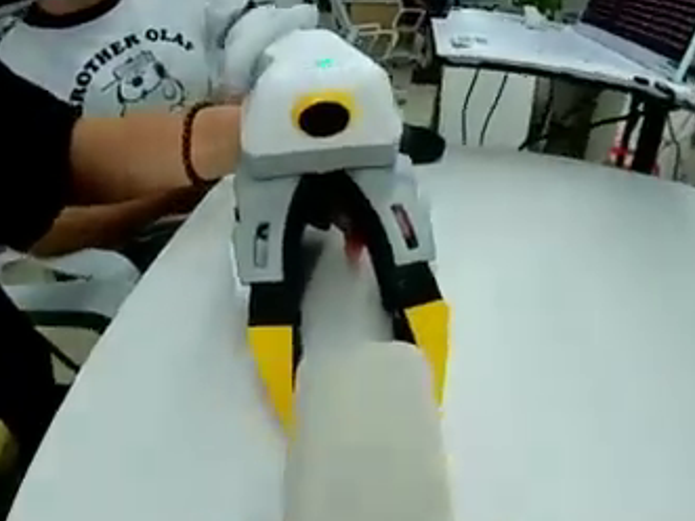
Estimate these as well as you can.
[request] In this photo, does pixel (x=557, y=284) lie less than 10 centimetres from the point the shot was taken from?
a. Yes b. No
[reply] b.
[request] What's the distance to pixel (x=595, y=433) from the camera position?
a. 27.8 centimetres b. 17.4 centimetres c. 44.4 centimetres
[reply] b.
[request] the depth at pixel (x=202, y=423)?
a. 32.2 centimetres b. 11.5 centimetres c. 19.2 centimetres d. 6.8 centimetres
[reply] c.
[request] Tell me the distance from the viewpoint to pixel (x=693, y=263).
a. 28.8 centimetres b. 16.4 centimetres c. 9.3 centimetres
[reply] a.
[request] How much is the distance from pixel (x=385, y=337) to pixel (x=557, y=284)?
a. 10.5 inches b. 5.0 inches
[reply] b.
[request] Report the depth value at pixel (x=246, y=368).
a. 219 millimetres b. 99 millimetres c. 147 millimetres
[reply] a.
